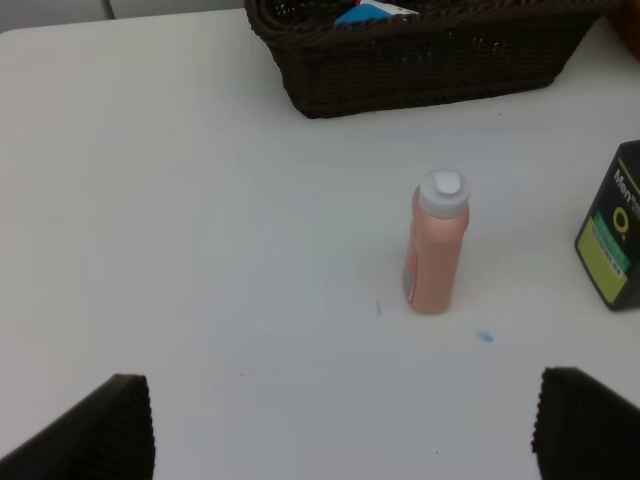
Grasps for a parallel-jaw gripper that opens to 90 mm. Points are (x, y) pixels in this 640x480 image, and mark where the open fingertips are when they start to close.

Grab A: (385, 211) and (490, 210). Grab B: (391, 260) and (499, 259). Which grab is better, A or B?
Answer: A

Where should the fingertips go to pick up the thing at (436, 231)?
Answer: [[399, 223], [479, 213]]

